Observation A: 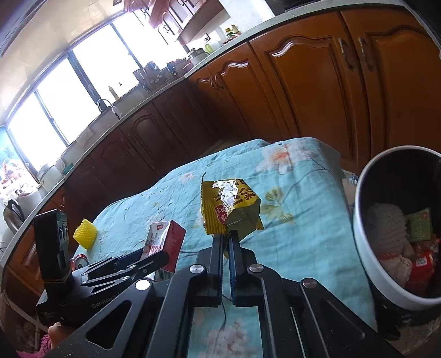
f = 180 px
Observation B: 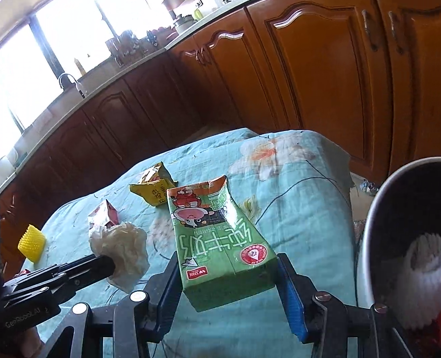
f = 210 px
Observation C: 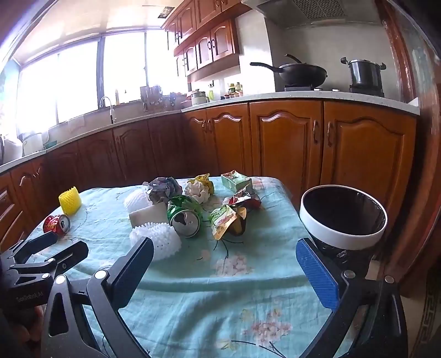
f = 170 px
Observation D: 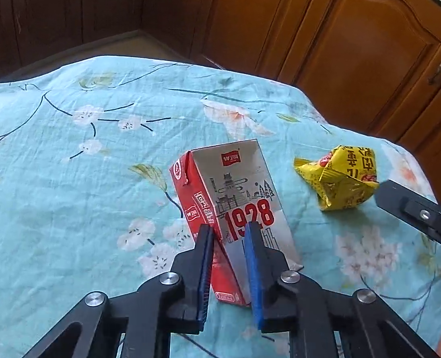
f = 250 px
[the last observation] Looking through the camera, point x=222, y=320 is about 0.13 m away.
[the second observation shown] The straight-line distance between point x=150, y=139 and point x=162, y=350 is 1.45 m.
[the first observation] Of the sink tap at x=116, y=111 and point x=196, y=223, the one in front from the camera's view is point x=196, y=223.
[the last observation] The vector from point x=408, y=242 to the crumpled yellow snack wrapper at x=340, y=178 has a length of 0.12 m.
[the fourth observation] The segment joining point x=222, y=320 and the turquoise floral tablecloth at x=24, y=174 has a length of 0.16 m.
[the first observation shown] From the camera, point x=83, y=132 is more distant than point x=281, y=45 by 0.88 m.
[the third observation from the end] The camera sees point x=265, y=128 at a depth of 1.04 m.
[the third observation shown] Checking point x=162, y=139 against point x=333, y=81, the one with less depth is point x=333, y=81.
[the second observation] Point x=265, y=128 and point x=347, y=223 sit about 0.93 m from each other.
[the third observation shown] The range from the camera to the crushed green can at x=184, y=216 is 0.29 m.
